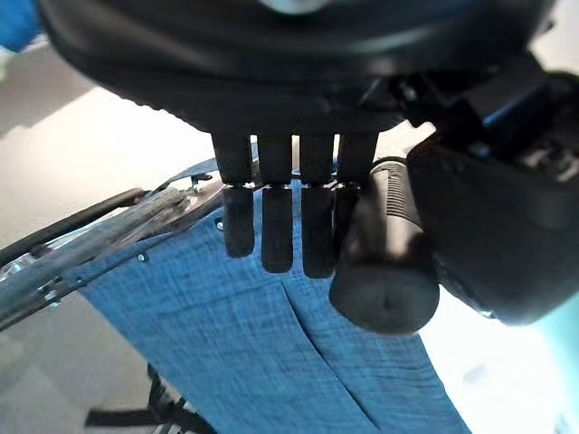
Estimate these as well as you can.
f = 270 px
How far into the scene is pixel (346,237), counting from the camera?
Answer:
8 cm
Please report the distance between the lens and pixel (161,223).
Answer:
25 cm
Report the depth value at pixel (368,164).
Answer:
10 cm
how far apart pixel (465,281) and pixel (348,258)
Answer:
3 cm
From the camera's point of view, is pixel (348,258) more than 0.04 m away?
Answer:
yep
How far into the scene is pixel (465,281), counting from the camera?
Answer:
6 cm
